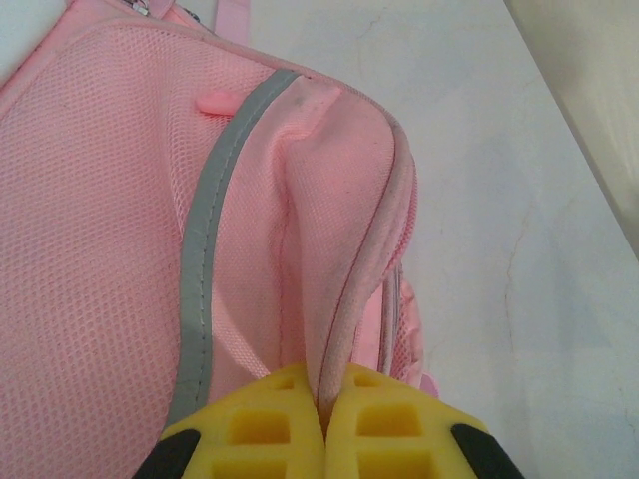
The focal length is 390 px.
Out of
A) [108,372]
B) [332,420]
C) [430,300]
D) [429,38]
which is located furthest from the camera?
[429,38]

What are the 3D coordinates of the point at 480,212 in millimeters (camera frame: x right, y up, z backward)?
(167, 28, -408)

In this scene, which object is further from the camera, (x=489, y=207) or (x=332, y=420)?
(x=489, y=207)

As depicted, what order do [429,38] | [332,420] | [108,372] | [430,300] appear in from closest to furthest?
[332,420]
[108,372]
[430,300]
[429,38]

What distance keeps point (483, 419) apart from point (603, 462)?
0.556 ft

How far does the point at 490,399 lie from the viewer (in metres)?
0.341

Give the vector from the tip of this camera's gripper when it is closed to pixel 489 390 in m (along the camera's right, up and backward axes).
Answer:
(0.148, -0.099, -0.250)

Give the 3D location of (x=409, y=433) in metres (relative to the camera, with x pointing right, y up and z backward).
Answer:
(0.016, -0.034, -0.068)

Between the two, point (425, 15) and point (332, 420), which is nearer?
point (332, 420)

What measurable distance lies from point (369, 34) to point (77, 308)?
15.07 inches

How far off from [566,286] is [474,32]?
339mm

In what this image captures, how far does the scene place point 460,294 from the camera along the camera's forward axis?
36.0 cm

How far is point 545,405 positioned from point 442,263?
172 millimetres

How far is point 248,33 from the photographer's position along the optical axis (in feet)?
1.074

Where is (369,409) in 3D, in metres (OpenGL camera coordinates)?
(0.009, -0.031, -0.071)

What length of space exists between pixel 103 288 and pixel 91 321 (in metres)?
0.011

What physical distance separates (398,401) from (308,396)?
0.056 ft

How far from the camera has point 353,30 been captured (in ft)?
1.286

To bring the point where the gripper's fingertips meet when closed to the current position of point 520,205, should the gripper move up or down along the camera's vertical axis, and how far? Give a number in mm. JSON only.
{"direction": "up", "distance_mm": 73}

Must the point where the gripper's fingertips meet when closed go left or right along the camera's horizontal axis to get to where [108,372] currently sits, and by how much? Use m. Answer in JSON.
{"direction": "left", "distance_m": 0.071}

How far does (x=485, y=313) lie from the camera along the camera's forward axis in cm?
36.8

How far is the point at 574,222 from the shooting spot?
491mm

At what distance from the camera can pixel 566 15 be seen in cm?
55.5

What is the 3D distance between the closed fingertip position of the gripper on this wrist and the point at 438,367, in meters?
0.259

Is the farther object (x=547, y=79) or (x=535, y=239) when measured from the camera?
(x=547, y=79)

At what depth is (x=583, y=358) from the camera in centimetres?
42.1

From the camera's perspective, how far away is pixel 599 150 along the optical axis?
57.7cm
